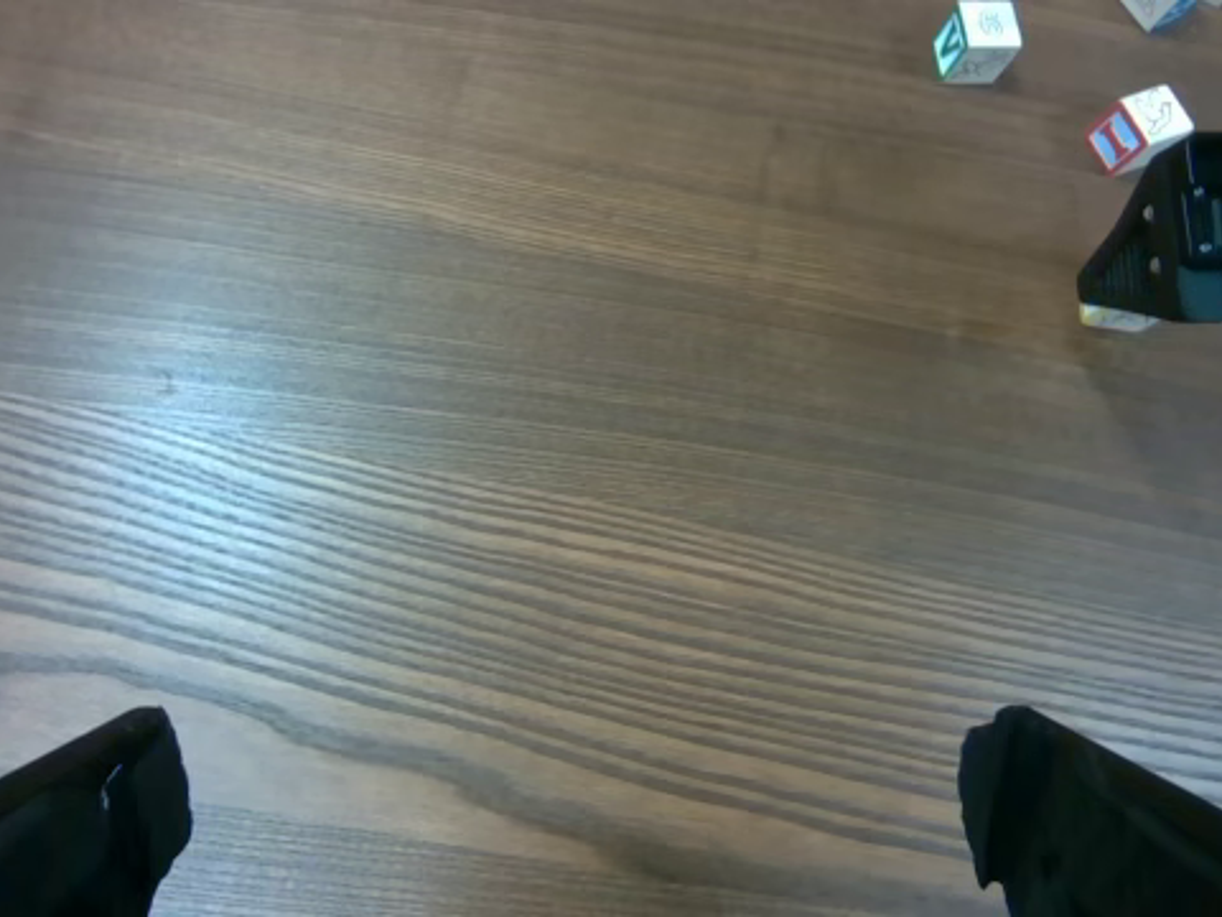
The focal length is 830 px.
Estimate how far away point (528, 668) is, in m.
0.35
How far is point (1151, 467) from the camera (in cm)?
40.4
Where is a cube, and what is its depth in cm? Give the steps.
Pixel: (978, 39)
Edges: (935, 42), (1019, 42)
Apparent size = 1019 - 935 = 84 px
Physical size ≈ 4.2 cm
Distance from the camera = focal length × physical size / apparent size = 830 × 4.2 / 84 = 41.5 cm
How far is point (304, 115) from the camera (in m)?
0.41
